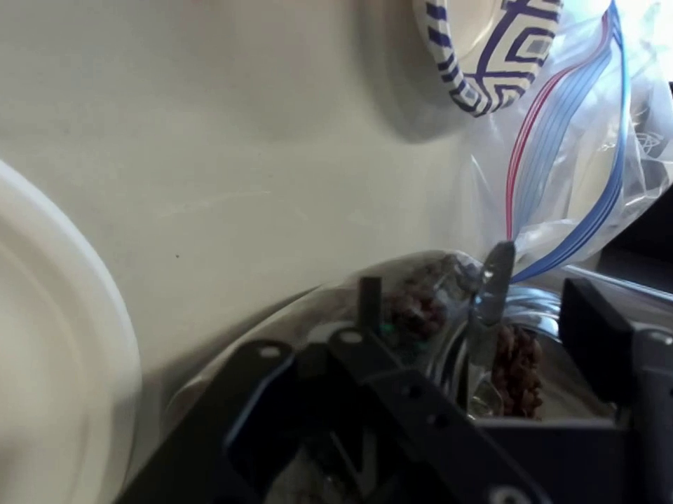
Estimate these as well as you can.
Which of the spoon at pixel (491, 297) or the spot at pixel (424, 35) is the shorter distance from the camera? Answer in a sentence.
In the comparison between the spoon at pixel (491, 297) and the spot at pixel (424, 35), the closer to the camera is the spoon at pixel (491, 297).

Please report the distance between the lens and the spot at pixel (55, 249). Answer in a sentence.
Looking through the camera, the spot at pixel (55, 249) is about 16.2cm away.

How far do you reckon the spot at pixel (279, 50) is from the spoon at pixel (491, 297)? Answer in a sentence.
The estimated distance from the spoon at pixel (491, 297) to the spot at pixel (279, 50) is 13.3cm.

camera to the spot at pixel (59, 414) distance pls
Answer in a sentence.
Looking through the camera, the spot at pixel (59, 414) is about 18.3cm away.

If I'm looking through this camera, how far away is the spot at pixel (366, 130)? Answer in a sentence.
The spot at pixel (366, 130) sits 27.2cm from the camera.

